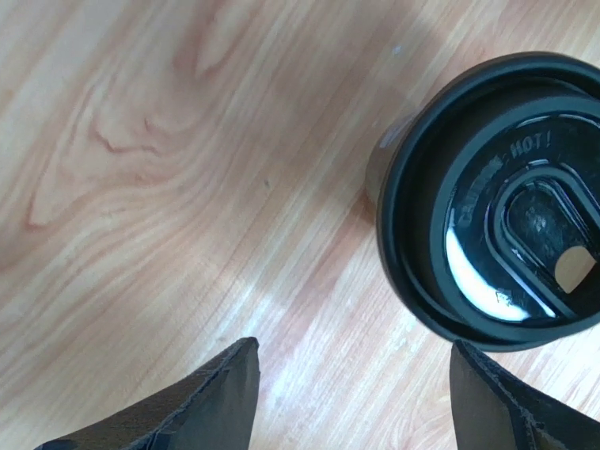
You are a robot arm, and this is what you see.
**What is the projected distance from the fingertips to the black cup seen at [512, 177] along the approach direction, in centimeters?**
3.1 cm

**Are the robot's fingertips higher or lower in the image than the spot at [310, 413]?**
higher

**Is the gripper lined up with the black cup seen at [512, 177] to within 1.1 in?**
no

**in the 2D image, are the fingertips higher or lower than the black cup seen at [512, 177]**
lower

